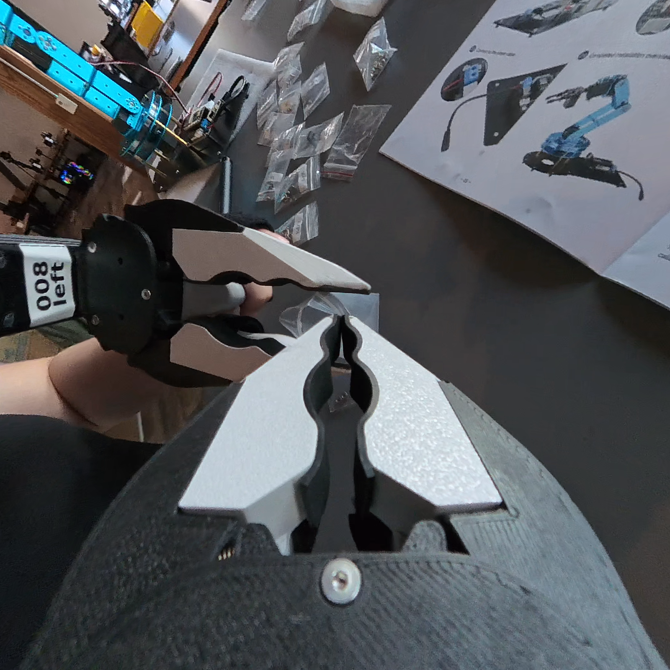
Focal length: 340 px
Taking 0.15 m as the threshold, is the point at (524,1) beyond it from the camera?
yes
Say the depth of the point at (54,64). Answer in meters.
0.525
Any idea how far the point at (524,1) is from the point at (21,358)? Answer in meters.
3.371
From this vantage point, how far off is the point at (604,449)? Answer in meters.
0.139
